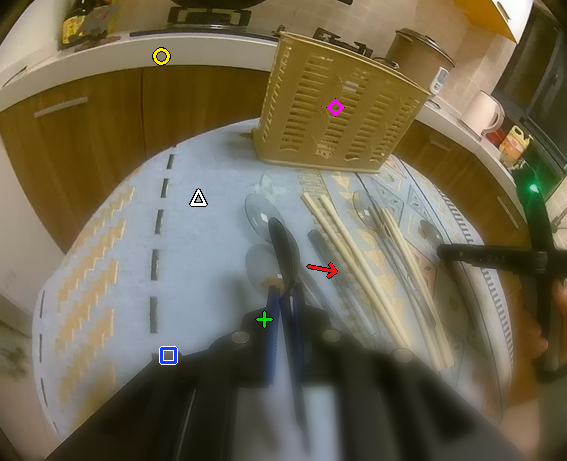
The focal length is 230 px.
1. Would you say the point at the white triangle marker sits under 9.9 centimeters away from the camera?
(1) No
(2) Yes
(1)
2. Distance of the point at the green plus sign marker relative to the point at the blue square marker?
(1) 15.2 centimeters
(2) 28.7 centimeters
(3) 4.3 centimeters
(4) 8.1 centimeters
(3)
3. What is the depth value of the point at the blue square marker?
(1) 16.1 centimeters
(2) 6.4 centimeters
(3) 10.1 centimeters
(2)
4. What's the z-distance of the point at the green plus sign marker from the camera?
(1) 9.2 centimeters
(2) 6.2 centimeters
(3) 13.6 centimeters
(1)
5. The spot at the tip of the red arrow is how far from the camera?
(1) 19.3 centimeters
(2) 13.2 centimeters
(1)
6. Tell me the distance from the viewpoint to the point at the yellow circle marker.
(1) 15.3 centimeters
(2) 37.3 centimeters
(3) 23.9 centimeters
(3)
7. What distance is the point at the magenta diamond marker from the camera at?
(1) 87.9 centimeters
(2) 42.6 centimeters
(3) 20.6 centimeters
(3)
